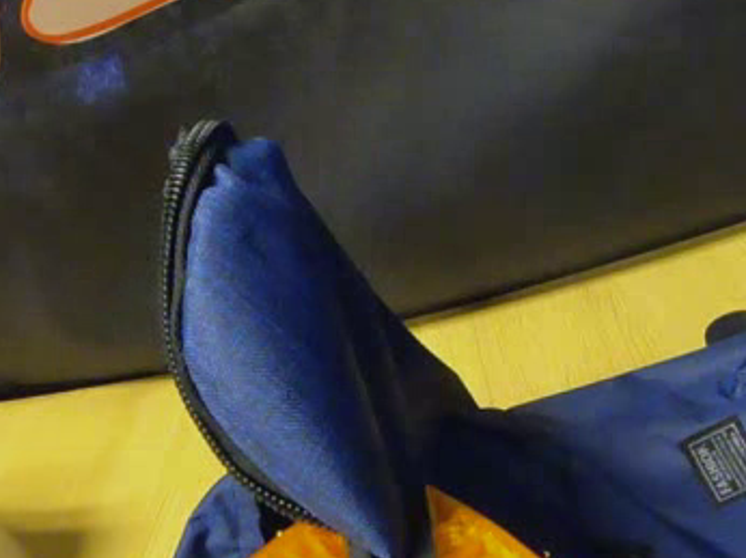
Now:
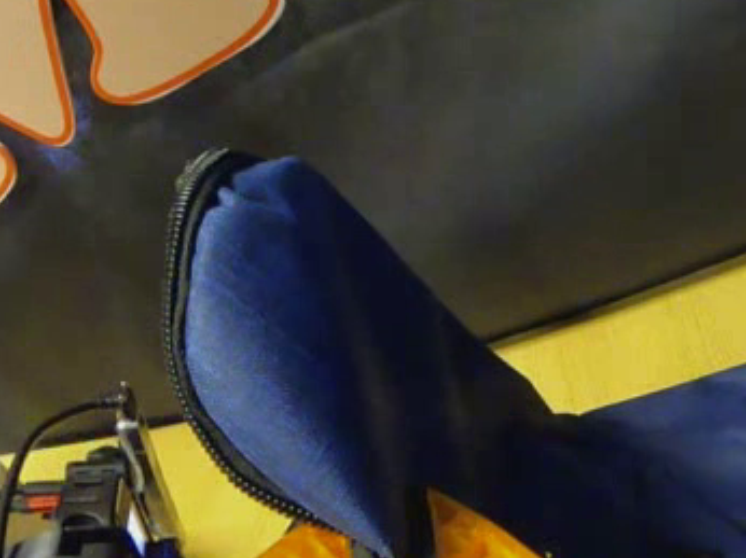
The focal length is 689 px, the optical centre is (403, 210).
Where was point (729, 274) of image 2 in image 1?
[645, 267]
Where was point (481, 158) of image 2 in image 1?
[410, 130]
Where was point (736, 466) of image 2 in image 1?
[662, 462]
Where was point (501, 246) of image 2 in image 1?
[420, 225]
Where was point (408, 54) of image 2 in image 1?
[349, 18]
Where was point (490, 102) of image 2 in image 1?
[426, 73]
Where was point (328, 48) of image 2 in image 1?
[269, 4]
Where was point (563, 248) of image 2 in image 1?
[481, 229]
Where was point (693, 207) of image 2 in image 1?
[614, 198]
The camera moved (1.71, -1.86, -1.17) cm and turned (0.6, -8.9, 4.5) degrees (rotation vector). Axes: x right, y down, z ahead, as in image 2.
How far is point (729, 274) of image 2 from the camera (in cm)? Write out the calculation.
Match in image 1: (645, 267)
Lens distortion: too large to triangulate
Depth ≈ 49.9 cm
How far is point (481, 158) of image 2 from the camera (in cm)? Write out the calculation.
Match in image 1: (410, 130)
Lens distortion: too large to triangulate
Depth ≈ 45.8 cm
